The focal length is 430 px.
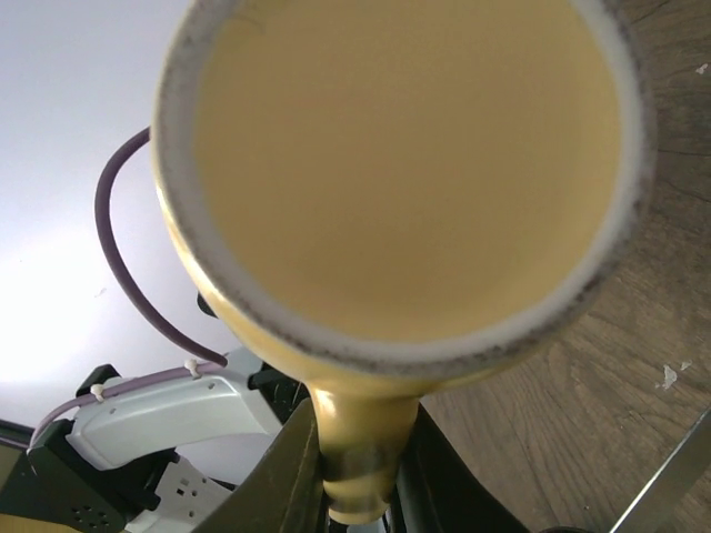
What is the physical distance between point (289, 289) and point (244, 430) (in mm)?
308

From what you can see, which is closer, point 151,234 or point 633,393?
point 633,393

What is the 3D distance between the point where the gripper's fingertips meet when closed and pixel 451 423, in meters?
0.524

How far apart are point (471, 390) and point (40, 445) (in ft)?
1.472

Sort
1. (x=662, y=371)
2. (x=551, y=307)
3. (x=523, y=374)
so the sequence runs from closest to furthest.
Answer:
(x=551, y=307) → (x=662, y=371) → (x=523, y=374)

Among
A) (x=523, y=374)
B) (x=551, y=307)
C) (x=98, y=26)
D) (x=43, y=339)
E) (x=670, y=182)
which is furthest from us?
(x=43, y=339)

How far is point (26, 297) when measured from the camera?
711mm

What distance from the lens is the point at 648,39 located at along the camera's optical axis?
16.70 inches

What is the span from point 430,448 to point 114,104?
699mm

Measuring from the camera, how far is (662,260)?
317 mm

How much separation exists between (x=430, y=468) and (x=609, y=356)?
33.8cm

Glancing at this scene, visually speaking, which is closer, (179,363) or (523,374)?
(523,374)

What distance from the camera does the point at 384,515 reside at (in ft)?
0.268

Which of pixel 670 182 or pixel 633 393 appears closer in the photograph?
pixel 633 393

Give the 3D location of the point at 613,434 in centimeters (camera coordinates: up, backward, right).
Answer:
(-12.1, -30.9, 18.7)

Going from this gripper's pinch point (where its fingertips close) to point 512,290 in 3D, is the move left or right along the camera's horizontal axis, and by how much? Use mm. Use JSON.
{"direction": "right", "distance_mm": 17}

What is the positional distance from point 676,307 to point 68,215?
769mm

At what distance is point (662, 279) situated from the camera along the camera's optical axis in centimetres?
31.2

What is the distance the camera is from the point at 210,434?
1.088 feet

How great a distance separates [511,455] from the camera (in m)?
0.419

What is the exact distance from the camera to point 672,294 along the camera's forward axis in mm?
299

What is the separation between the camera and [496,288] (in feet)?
0.164

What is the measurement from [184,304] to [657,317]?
2.117ft

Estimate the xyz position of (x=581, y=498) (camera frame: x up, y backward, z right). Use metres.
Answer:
(-0.172, -0.319, 0.170)

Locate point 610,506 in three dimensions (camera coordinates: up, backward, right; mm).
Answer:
(-164, -292, 175)

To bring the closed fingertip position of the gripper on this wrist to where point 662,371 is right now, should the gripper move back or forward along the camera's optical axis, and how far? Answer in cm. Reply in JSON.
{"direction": "forward", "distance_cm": 19.2}

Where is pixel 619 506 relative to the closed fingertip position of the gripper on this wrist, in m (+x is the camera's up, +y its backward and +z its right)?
(-0.126, -0.190, 0.175)
